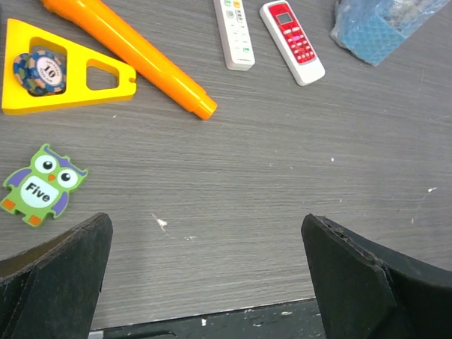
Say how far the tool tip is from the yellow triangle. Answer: 26.0 centimetres.
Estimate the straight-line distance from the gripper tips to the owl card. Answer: 21.2 centimetres.
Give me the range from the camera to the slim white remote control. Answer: 42.9 centimetres.
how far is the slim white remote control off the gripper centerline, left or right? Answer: Right: 2.4 centimetres.
